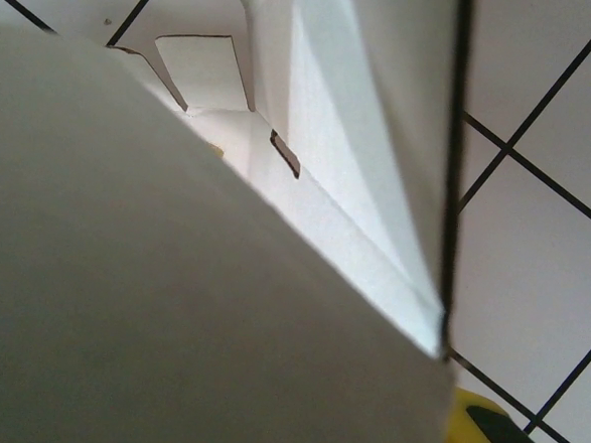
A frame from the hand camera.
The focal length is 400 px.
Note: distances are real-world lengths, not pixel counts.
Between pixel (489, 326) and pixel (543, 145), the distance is 10 centimetres.
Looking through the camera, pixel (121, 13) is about 21 centimetres away.
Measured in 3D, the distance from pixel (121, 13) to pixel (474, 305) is 24 centimetres.
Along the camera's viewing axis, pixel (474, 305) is 21 centimetres out.
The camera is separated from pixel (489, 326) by 21 centimetres.
